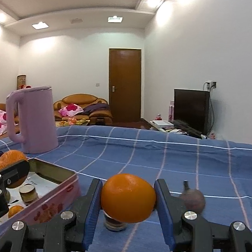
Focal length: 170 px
Operator: Could you estimate how far the tin near <59, 197> is from the camera? No need to be exact.
Robot: 0.2 m.
Operator: Could you estimate how far the point at <193, 58> is from the camera? No need to be exact.
Robot: 1.9 m.
Operator: Could you estimate how far the point at <82, 4> is from the camera? No need to be exact.
Robot: 2.9 m.
Operator: Could you estimate how far the point at <27, 50> is from the camera? No need to be exact.
Robot: 3.8 m.
Operator: Could you estimate how far the point at <128, 122> is from the camera? No need to be exact.
Robot: 4.7 m.
Operator: Could you estimate how far the point at <198, 108> is from the camera? No need to be exact.
Robot: 1.6 m.
Operator: Estimate the camera's range to the point at <116, 8>. No need to be exact.
Robot: 3.1 m.
